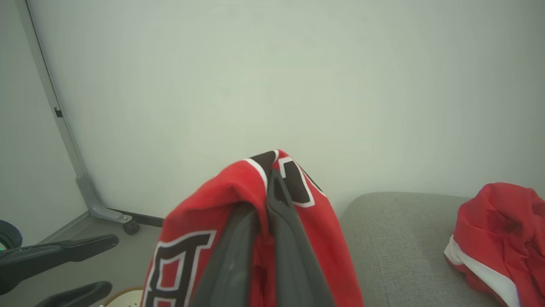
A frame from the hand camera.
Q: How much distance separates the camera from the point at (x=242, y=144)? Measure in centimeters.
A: 64.8 centimeters
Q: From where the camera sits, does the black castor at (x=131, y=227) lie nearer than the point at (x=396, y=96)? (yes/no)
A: No
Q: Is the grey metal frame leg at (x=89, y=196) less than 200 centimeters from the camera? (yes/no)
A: Yes
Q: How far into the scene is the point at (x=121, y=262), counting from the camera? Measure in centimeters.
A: 73.7 centimeters
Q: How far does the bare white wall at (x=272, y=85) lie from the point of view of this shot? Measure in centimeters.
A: 55.2 centimeters
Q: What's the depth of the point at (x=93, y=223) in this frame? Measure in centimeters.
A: 90.6 centimeters
